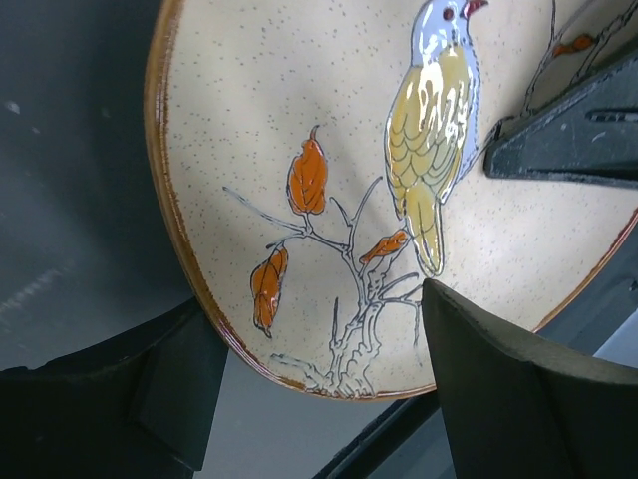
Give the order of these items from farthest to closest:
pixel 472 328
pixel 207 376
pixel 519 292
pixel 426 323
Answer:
pixel 519 292
pixel 426 323
pixel 207 376
pixel 472 328

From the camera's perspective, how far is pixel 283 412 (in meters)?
0.193

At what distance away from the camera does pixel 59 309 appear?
123mm

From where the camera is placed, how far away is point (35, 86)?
100 millimetres

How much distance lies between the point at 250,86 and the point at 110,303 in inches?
3.41

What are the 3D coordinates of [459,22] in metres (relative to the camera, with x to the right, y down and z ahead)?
(0.043, -0.069, 0.122)

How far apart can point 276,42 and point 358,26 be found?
0.085 feet

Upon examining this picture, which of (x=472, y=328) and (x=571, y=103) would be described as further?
(x=571, y=103)

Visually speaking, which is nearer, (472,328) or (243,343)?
(472,328)

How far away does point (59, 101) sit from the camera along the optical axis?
10.3 cm

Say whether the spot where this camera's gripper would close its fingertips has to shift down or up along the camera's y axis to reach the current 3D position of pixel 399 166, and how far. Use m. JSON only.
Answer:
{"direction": "up", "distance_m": 0.045}

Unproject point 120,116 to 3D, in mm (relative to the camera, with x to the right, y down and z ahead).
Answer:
(-59, -36, 112)

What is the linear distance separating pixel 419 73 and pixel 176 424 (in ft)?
0.400

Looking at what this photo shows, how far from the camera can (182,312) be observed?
0.353ft

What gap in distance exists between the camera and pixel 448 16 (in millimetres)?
121

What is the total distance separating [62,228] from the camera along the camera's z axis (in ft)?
0.377

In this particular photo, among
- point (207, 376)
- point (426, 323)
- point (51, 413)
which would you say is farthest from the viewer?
point (426, 323)

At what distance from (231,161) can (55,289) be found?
71mm

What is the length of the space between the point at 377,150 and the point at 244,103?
4.8 cm

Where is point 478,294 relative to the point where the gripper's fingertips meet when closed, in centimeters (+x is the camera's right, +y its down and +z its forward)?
(7.0, 0.6, 2.7)

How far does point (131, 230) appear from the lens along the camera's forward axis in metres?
0.125

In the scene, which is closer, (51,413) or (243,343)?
(51,413)

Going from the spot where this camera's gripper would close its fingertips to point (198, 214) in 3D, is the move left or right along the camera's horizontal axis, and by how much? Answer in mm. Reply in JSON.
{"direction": "left", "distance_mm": 35}

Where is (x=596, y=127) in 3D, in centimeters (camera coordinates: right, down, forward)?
(9.5, -3.9, 13.4)

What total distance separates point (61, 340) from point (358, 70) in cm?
12.9

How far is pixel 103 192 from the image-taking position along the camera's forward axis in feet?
0.384

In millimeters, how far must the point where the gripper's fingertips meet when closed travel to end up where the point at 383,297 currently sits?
24
